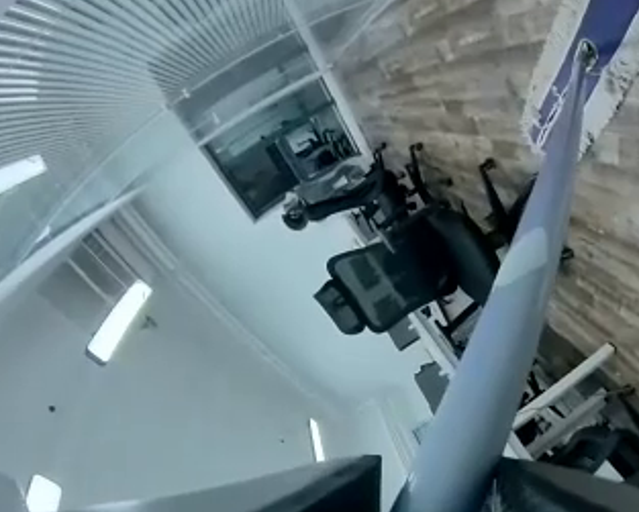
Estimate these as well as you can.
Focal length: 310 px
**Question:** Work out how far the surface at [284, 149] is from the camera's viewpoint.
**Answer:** 4.74 metres

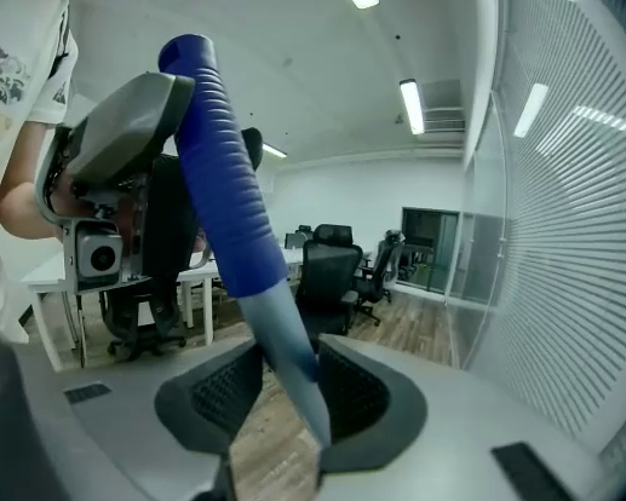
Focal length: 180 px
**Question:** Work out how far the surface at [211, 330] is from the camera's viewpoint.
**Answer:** 1.37 metres

